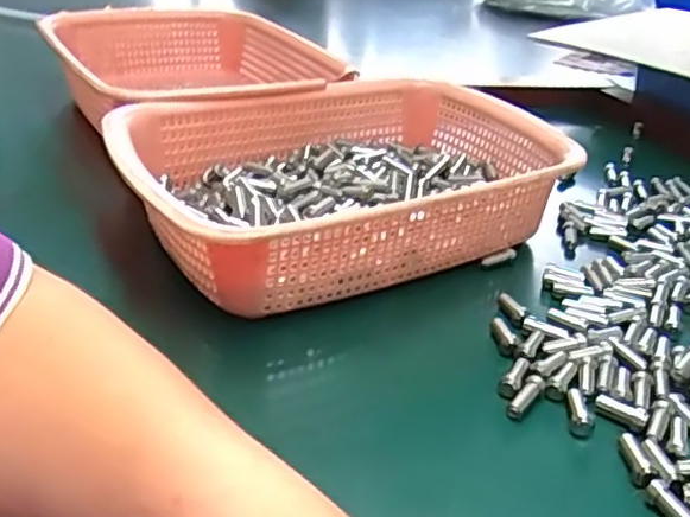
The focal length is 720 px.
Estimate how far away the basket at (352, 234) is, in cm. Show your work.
Endpoints: (142, 204), (587, 158)
Actual span ≈ 31.7 cm
Span in the image = sqrt((587 - 142)^2 + (204 - 158)^2) = 447 px
Depth = focal length * actual span / span in the image = 720 * 31.7 / 447 = 51.1 cm
